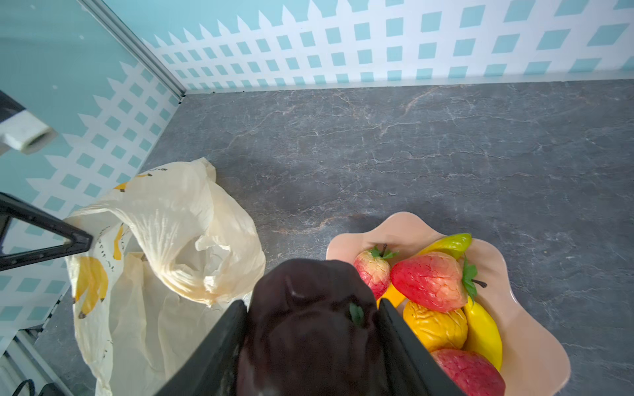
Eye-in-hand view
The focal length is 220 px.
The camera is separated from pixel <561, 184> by 31 cm.
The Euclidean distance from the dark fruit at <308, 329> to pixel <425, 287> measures 22 cm.
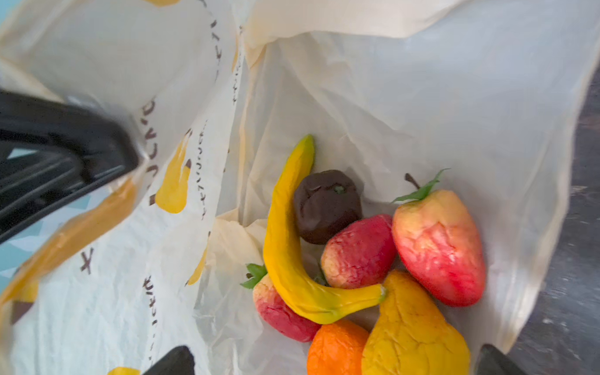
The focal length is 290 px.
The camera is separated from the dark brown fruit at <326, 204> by 24 cm.
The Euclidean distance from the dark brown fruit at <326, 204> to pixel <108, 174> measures 16 cm.
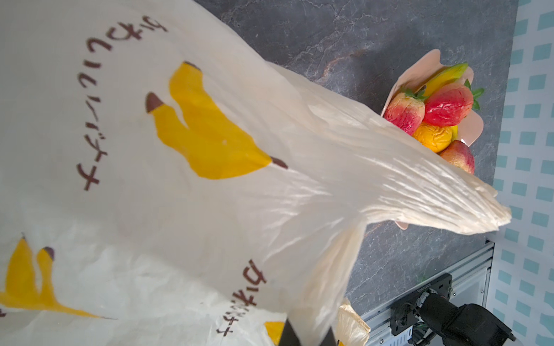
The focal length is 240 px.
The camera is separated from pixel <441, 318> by 43 cm.
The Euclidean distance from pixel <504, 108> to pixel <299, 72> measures 62 cm.
